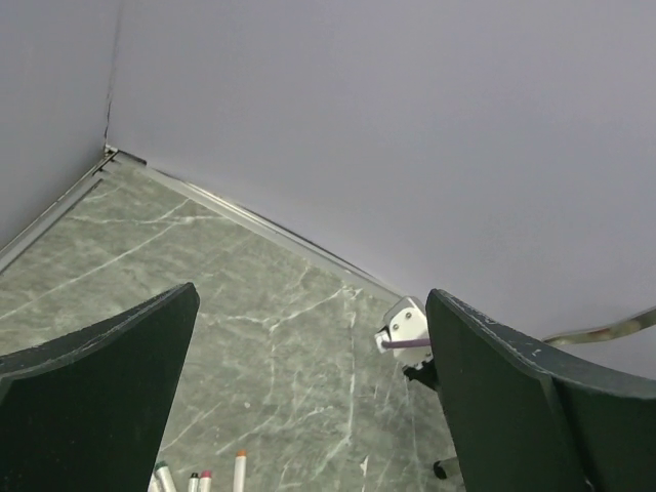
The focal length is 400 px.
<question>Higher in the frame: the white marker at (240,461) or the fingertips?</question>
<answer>In the frame, the fingertips appear higher than the white marker at (240,461).</answer>
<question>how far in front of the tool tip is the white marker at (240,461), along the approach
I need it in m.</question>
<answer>I'd say 0.02 meters.</answer>
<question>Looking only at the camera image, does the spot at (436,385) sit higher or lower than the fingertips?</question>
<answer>The spot at (436,385) is lower in the camera image.</answer>
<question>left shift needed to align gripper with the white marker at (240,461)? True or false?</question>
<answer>true</answer>
